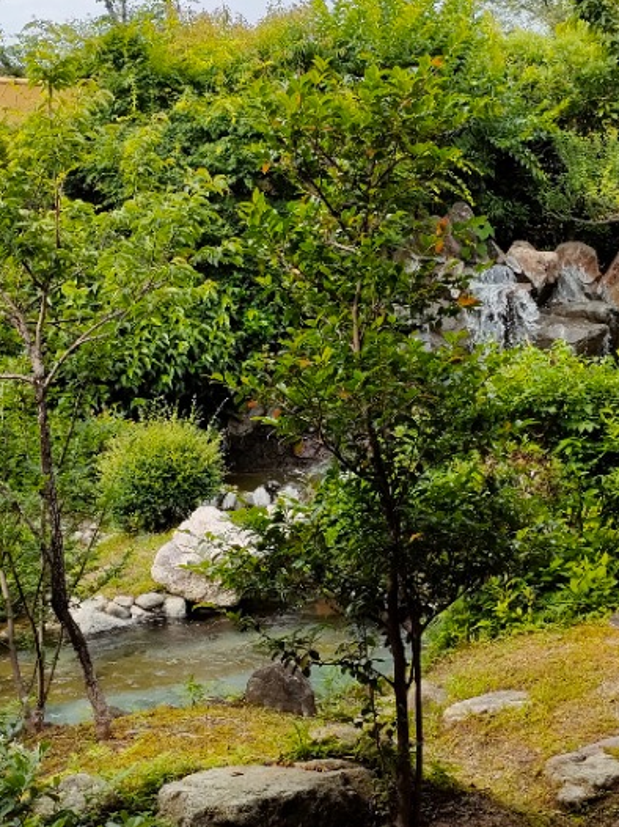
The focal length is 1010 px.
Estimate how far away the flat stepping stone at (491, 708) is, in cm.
453.1
